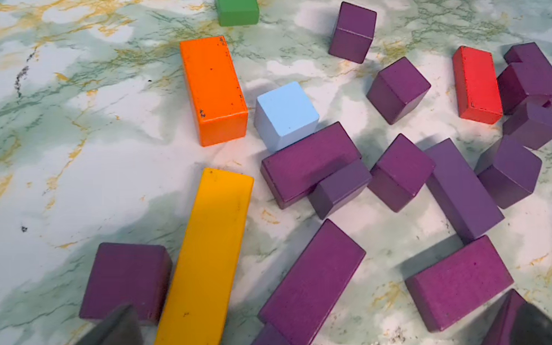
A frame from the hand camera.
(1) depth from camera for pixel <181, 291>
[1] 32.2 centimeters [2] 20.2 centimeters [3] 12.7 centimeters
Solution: [2] 20.2 centimeters
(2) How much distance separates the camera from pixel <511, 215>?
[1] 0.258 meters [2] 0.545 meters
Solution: [1] 0.258 meters
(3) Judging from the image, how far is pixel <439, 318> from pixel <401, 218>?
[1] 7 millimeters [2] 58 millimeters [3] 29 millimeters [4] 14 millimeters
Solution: [2] 58 millimeters
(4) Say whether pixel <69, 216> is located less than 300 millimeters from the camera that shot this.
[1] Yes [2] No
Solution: [1] Yes
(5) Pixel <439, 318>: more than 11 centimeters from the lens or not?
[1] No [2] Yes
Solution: [2] Yes
